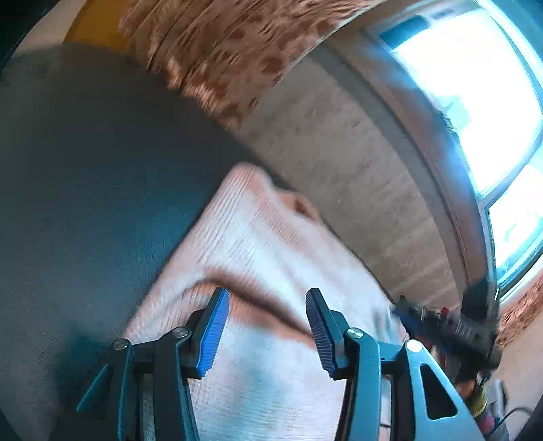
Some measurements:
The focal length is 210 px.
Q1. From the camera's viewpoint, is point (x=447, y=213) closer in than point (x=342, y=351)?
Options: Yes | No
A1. No

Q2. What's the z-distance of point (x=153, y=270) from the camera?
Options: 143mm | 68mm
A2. 143mm

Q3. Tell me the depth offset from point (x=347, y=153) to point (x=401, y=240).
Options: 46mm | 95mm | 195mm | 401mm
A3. 95mm

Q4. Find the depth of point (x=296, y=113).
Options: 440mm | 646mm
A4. 440mm

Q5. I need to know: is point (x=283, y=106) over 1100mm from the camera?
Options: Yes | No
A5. No

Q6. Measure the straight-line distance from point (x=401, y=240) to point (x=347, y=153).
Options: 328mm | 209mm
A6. 328mm

